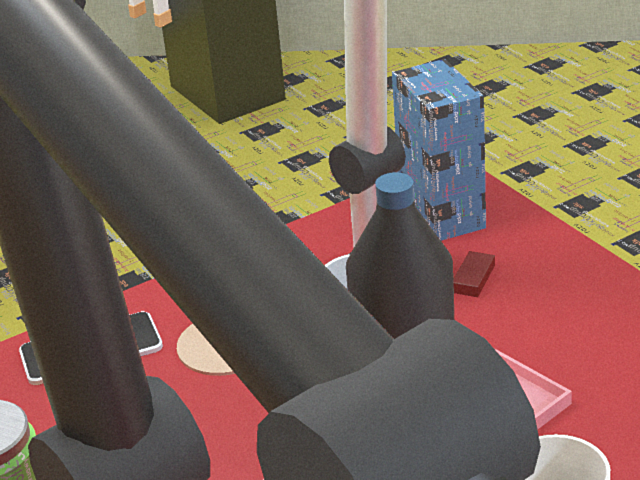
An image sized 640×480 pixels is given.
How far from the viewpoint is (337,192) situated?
346.8cm

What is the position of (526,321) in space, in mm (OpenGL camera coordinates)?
(213, -84, -1467)

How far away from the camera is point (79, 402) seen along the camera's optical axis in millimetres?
1036

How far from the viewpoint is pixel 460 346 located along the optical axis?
701 mm

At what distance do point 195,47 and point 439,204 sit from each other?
89.23 inches

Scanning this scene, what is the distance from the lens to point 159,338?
58.22 inches

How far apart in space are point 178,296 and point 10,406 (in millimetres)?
519

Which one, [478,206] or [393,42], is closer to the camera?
[478,206]

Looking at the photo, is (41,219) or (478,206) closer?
(41,219)

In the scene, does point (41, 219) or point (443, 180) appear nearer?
point (41, 219)

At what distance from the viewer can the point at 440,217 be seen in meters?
1.58

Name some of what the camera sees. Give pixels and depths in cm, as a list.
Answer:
- box [442, 145]: 153.4 cm

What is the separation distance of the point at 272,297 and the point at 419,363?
0.284ft

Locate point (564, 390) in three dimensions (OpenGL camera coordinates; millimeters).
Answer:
(232, -143, -1349)

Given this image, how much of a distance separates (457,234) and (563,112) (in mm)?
2182

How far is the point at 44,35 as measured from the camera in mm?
847

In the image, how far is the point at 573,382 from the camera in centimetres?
138.1

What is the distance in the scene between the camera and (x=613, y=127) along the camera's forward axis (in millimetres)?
3624
